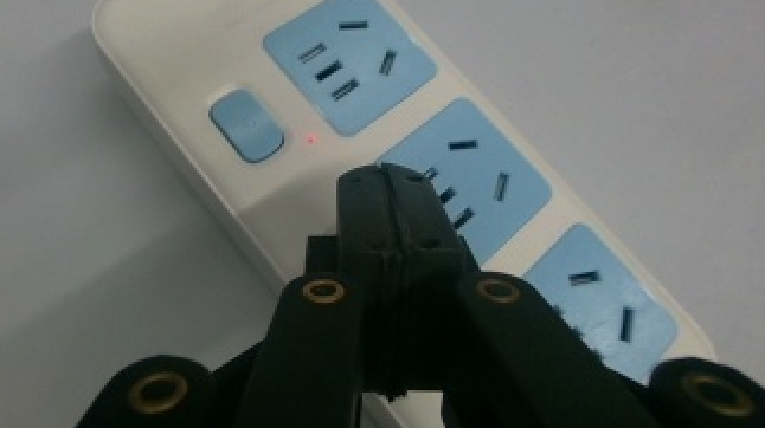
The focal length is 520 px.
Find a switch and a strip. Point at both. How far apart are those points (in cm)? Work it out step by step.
Switch: at (247, 126), depth ≈ 12.1 cm
Strip: at (399, 145), depth ≈ 12.5 cm
Gap in the image plane ≈ 3.6 cm
Depth gap = 12.5 − 12.1 = 0.4 cm
Straight-line distance = √(gap in the image plane² + depth gap²) = √(3.6² + 0.4²) = 3.6 cm
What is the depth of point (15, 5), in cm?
15.3
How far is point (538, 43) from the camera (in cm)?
17.9
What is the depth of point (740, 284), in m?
0.159
